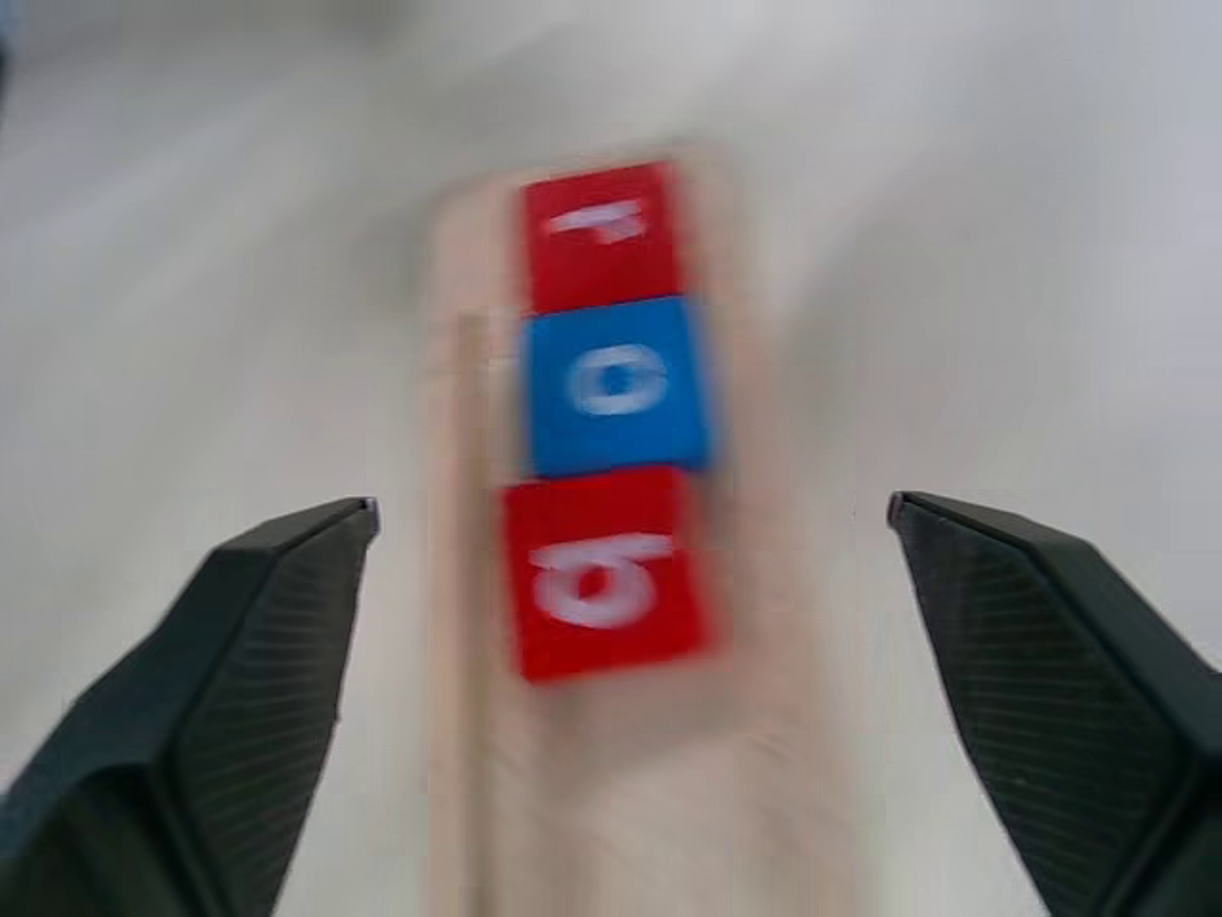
1. How far is the wooden tray at pixel x=669, y=791 located from the blue block at pixel x=613, y=371? [centimetres]
Somewhere around 7.0 centimeters.
2. Judging by the image, how wide do you think the blue block is? [centimetres]
That'd be about 3.0 centimeters.
